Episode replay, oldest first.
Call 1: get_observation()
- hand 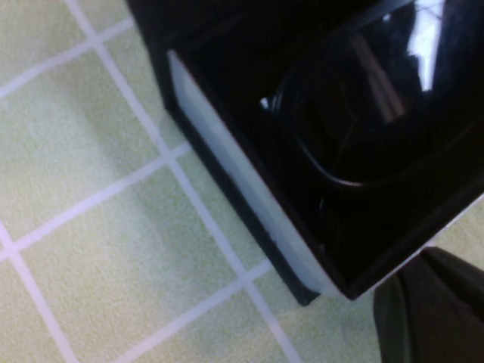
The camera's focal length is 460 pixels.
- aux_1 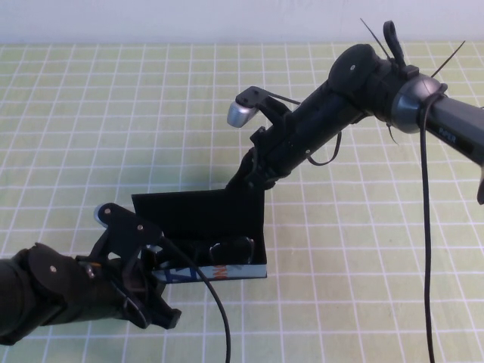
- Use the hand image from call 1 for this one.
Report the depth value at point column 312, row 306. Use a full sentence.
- The scene depth at point column 312, row 306 is 125 millimetres.
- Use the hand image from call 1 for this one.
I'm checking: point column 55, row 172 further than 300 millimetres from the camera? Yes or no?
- No
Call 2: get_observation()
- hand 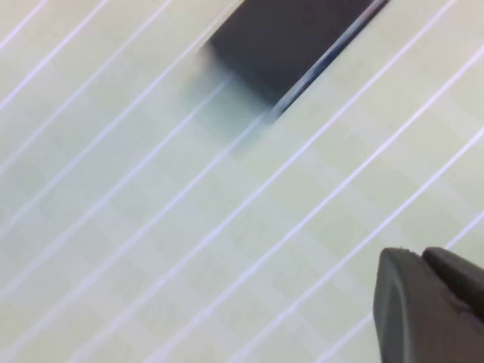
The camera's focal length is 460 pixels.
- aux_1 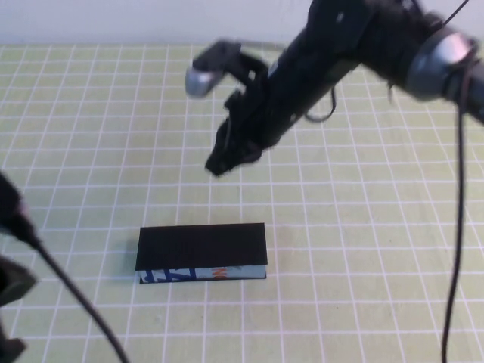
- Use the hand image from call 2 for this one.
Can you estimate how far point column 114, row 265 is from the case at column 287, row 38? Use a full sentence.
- The case at column 287, row 38 and point column 114, row 265 sit about 211 millimetres from each other.
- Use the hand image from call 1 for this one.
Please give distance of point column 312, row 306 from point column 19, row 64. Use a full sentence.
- As the crow flies, point column 312, row 306 to point column 19, row 64 is 109 millimetres.
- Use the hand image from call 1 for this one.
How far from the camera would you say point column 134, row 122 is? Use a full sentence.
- The distance between the lens and point column 134, row 122 is 133 millimetres.
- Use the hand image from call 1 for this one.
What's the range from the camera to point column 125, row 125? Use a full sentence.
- The picture puts point column 125, row 125 at a depth of 133 millimetres.
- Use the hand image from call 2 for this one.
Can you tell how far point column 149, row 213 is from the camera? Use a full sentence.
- Point column 149, row 213 has a depth from the camera of 354 millimetres.
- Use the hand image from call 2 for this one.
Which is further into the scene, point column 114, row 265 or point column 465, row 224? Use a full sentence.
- Between point column 114, row 265 and point column 465, row 224, the greater distance from the camera belongs to point column 114, row 265.
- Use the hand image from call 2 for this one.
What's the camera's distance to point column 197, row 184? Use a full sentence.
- The camera sees point column 197, row 184 at a depth of 349 millimetres.
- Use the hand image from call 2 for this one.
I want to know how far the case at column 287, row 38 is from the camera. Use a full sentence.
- The range from the camera to the case at column 287, row 38 is 297 millimetres.
